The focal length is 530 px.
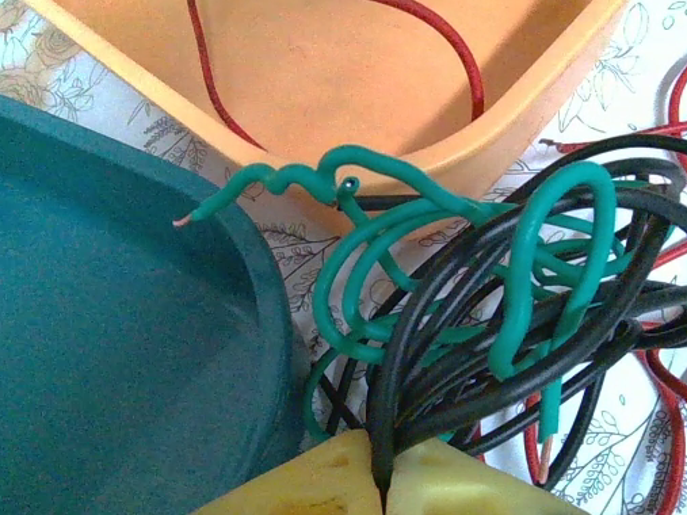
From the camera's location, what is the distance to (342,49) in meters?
0.21

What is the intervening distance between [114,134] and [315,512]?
19.5cm

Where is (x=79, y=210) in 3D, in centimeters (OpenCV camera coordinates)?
(-9.7, -1.7, 19.9)

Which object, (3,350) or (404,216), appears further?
(3,350)

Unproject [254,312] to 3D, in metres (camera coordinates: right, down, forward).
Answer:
(-0.029, 0.018, 0.175)

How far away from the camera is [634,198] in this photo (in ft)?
0.26

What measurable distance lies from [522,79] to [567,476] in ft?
0.35

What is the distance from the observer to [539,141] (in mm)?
181

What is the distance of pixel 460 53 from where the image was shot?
18.7 cm

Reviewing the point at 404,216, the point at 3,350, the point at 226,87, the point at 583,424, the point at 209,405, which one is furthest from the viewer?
the point at 226,87

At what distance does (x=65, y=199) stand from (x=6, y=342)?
0.179 ft

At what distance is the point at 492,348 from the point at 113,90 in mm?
214

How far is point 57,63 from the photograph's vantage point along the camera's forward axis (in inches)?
9.65

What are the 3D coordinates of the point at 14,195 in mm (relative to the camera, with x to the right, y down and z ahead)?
(-128, -24, 213)

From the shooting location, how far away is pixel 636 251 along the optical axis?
0.08m

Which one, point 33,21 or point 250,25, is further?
point 33,21

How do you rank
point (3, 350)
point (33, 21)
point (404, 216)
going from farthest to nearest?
point (33, 21)
point (3, 350)
point (404, 216)

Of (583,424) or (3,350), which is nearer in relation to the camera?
(583,424)

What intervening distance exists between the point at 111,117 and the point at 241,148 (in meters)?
0.13

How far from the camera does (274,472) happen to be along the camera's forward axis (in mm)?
77

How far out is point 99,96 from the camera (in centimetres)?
23.2

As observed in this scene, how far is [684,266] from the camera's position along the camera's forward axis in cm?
15.5
